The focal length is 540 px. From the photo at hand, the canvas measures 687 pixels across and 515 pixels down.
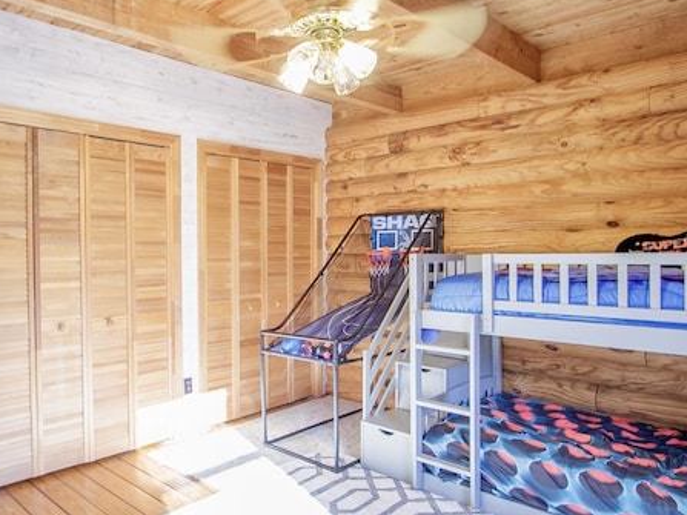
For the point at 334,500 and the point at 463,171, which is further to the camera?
the point at 463,171

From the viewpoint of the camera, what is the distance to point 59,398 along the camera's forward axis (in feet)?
9.77

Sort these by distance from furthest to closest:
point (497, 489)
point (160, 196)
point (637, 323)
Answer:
point (160, 196), point (497, 489), point (637, 323)

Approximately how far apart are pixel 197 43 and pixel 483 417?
2560 mm

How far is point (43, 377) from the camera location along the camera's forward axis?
115 inches

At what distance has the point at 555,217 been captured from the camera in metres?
3.49

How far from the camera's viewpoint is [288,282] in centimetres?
437

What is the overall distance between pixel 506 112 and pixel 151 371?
289 centimetres

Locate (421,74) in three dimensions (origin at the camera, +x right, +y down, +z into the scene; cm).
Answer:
(56, -134, 400)

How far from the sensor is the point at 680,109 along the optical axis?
3.08 m

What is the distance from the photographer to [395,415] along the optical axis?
3286 millimetres

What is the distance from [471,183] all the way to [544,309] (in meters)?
1.58

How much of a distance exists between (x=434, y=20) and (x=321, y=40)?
2.05ft

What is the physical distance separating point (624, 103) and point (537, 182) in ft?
2.09

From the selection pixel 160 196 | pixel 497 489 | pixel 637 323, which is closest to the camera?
pixel 637 323

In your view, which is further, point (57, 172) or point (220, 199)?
point (220, 199)

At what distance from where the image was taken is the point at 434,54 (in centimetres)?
352

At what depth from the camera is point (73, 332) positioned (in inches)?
119

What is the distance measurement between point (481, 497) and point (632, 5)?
104 inches

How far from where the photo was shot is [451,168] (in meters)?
3.93

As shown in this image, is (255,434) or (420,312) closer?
(420,312)

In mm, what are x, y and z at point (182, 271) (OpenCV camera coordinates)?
(-1104, 94, 3580)

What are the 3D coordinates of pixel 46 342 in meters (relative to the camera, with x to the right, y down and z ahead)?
(-1.69, 0.48, 2.92)
